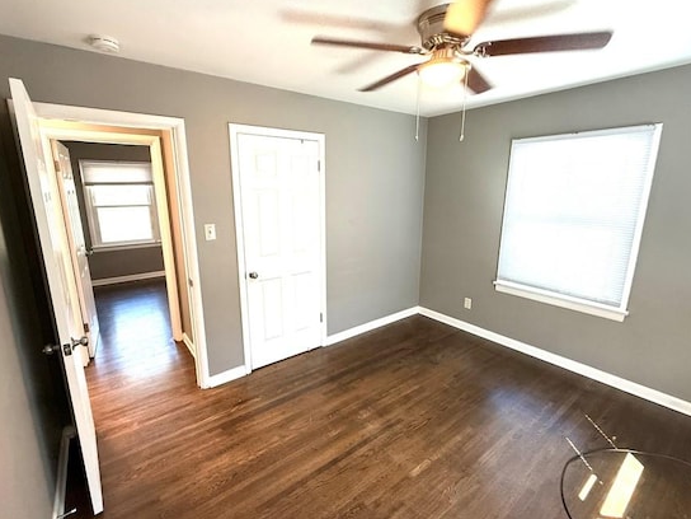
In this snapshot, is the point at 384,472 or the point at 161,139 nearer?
the point at 384,472

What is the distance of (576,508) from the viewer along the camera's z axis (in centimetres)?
170

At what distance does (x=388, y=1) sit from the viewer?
140 cm

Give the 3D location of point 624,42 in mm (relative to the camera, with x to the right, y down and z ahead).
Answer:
(1556, -1211, 1845)

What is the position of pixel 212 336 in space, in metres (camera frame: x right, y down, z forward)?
(-1.07, 0.62, 2.60)

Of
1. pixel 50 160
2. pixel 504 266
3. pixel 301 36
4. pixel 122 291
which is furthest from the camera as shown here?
pixel 122 291

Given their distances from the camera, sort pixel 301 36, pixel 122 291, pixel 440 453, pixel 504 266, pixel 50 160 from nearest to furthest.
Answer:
pixel 301 36 → pixel 440 453 → pixel 50 160 → pixel 504 266 → pixel 122 291

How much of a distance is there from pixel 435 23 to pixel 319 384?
252cm

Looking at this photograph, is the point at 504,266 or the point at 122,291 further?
the point at 122,291

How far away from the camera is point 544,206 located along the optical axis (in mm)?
2920

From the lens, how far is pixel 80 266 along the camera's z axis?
3.14m

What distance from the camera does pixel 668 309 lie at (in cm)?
240

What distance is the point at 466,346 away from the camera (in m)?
3.37

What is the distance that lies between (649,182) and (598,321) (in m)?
1.13

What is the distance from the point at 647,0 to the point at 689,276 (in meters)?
1.86

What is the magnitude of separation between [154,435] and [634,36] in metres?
3.69

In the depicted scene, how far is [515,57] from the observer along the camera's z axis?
1.99m

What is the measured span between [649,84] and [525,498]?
2.78 metres

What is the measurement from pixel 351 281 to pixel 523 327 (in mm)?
1757

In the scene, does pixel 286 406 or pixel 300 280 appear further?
pixel 300 280

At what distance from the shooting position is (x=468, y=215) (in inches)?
139

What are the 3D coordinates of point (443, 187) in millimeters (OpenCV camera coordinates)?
(1108, -813, 3698)

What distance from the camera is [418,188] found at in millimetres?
3850
